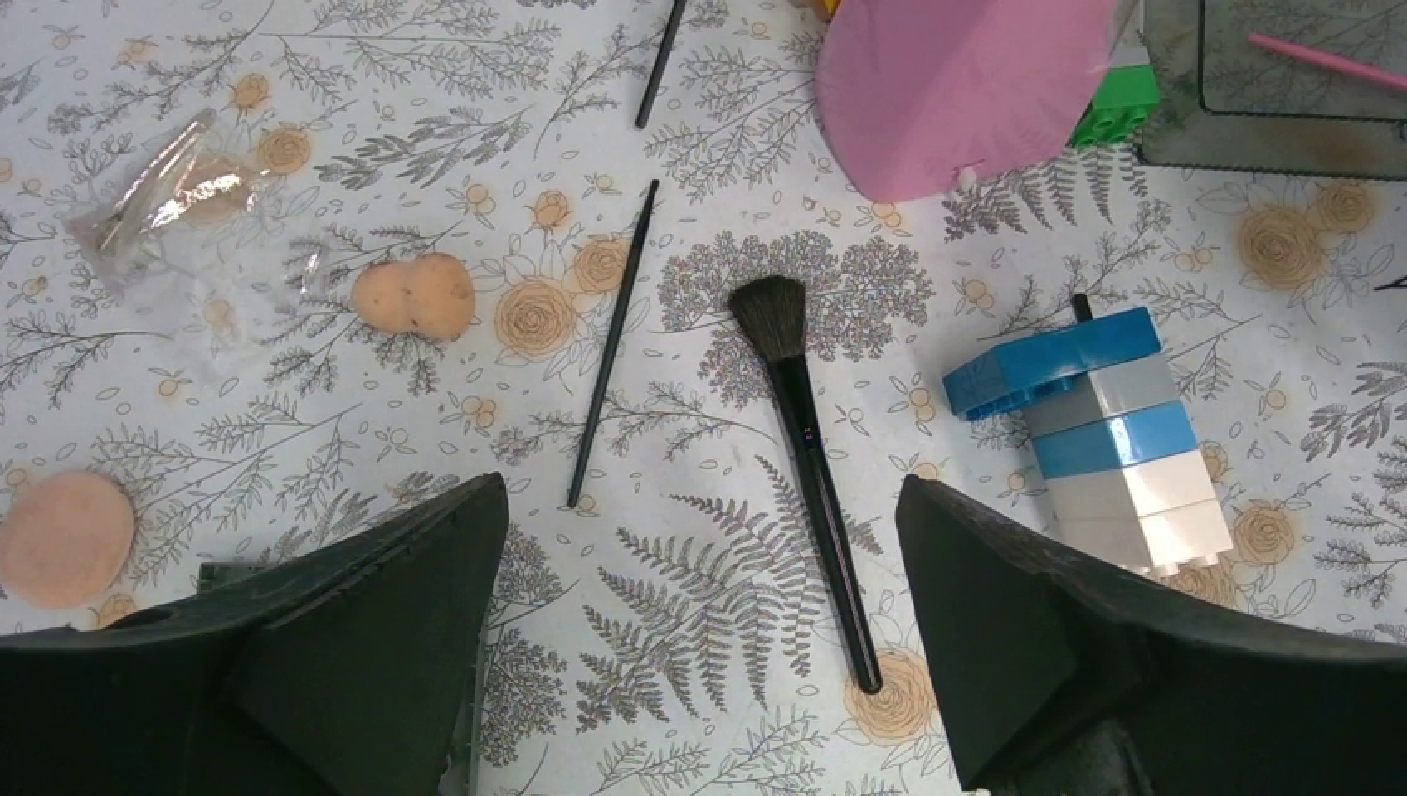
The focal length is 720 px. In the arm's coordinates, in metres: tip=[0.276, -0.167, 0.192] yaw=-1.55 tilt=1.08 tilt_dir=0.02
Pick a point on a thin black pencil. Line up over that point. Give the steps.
Thin black pencil: pixel (642, 228)
Where the gripper would land: (700, 530)
Error right in the picture ~ -0.029 m
Error up in the picture ~ 0.146 m
Picture right, in the arm's axes = (cos(yaw), sin(yaw)) = (cos(-1.55), sin(-1.55)) = (0.021, -1.000)
Picture up, in the arm's axes = (-sin(yaw), cos(yaw)) = (1.000, 0.021)
Move = error right * picture right + error up * picture up = -0.029 * (0.021, -1.000) + 0.146 * (1.000, 0.021) = (0.145, 0.032) m
Goal = tip + move = (0.276, -0.167) + (0.145, 0.032) = (0.421, -0.135) m
Length of the move = sqrt(0.145**2 + 0.032**2) = 0.148 m
Lined up to begin with (within 0.02 m)? 0.148 >= 0.02, so no
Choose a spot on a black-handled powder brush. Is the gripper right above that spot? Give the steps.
Black-handled powder brush: pixel (769, 299)
Where the gripper would land: (700, 530)
Error right in the picture ~ 0.031 m
Error up in the picture ~ 0.104 m
Picture right, in the arm's axes = (cos(yaw), sin(yaw)) = (cos(-1.55), sin(-1.55)) = (0.021, -1.000)
Picture up, in the arm's axes = (-sin(yaw), cos(yaw)) = (1.000, 0.021)
Move = error right * picture right + error up * picture up = 0.031 * (0.021, -1.000) + 0.104 * (1.000, 0.021) = (0.105, -0.029) m
Goal = tip + move = (0.276, -0.167) + (0.105, -0.029) = (0.381, -0.196) m
Length of the move = sqrt(0.105**2 + (-0.029)**2) = 0.109 m
Lined up (within 0.02 m)? 0.109 >= 0.02, so no
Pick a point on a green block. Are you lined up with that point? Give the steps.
Green block: pixel (1125, 98)
Where the gripper would land: (700, 530)
Error right in the picture ~ 0.197 m
Error up in the picture ~ 0.196 m
Picture right, in the arm's axes = (cos(yaw), sin(yaw)) = (cos(-1.55), sin(-1.55)) = (0.021, -1.000)
Picture up, in the arm's axes = (-sin(yaw), cos(yaw)) = (1.000, 0.021)
Move = error right * picture right + error up * picture up = 0.197 * (0.021, -1.000) + 0.196 * (1.000, 0.021) = (0.200, -0.193) m
Goal = tip + move = (0.276, -0.167) + (0.200, -0.193) = (0.476, -0.360) m
Length of the move = sqrt(0.200**2 + (-0.193)**2) = 0.278 m
Lined up (within 0.02 m)? 0.278 >= 0.02, so no
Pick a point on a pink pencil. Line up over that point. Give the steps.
Pink pencil: pixel (1316, 57)
Where the gripper would land: (700, 530)
Error right in the picture ~ 0.311 m
Error up in the picture ~ 0.236 m
Picture right, in the arm's axes = (cos(yaw), sin(yaw)) = (cos(-1.55), sin(-1.55)) = (0.021, -1.000)
Picture up, in the arm's axes = (-sin(yaw), cos(yaw)) = (1.000, 0.021)
Move = error right * picture right + error up * picture up = 0.311 * (0.021, -1.000) + 0.236 * (1.000, 0.021) = (0.243, -0.306) m
Goal = tip + move = (0.276, -0.167) + (0.243, -0.306) = (0.519, -0.473) m
Length of the move = sqrt(0.243**2 + (-0.306)**2) = 0.391 m
Lined up to begin with (within 0.02 m)? 0.391 >= 0.02, so no
